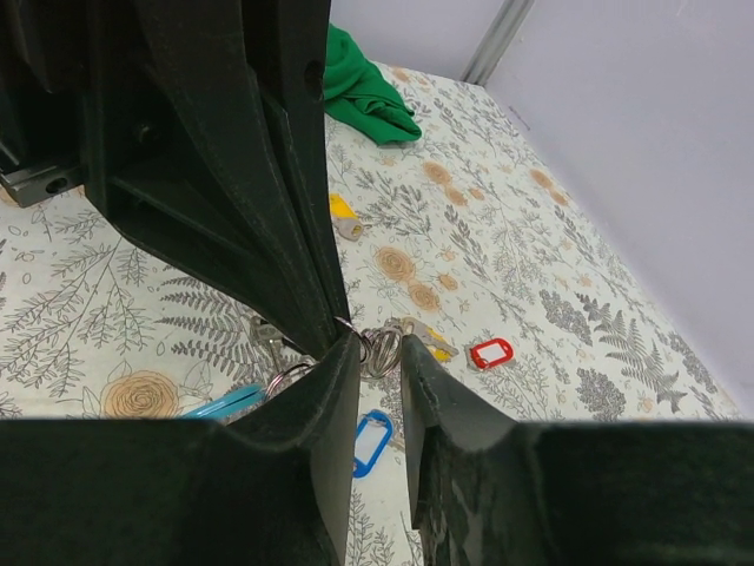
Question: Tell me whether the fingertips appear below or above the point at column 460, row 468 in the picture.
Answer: The fingertips appear above the point at column 460, row 468 in the picture.

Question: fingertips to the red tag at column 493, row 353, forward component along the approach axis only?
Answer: 13.3 cm or so.

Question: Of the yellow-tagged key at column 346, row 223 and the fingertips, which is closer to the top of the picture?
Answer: The yellow-tagged key at column 346, row 223 is nearer the top of the picture than the fingertips.

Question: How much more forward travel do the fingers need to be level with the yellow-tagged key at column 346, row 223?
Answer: Something like 23.6 cm.

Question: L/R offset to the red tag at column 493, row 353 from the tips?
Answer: Just about 9.7 cm to the right.

